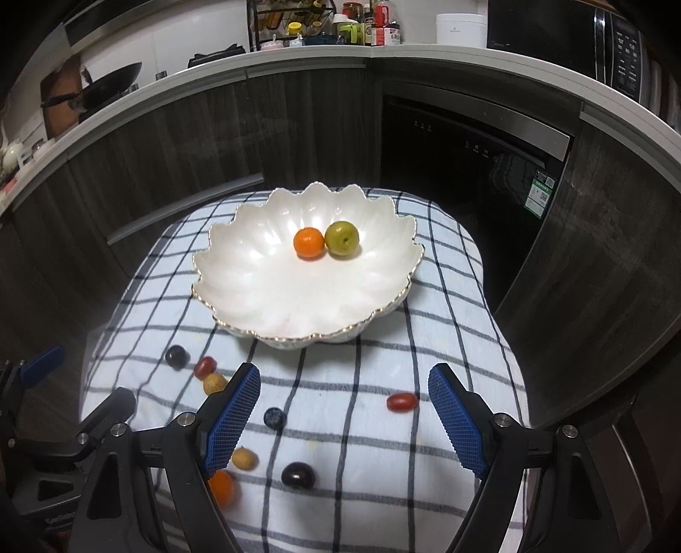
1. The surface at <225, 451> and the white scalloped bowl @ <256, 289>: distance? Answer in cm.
approximately 27.8 cm
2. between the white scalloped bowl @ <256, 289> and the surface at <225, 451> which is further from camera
the white scalloped bowl @ <256, 289>
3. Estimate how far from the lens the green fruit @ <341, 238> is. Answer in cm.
approximately 34.0 cm
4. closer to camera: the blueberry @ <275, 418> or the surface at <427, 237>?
the blueberry @ <275, 418>
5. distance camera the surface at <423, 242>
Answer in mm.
approximately 390 mm
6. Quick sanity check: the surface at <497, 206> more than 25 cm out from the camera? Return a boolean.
true
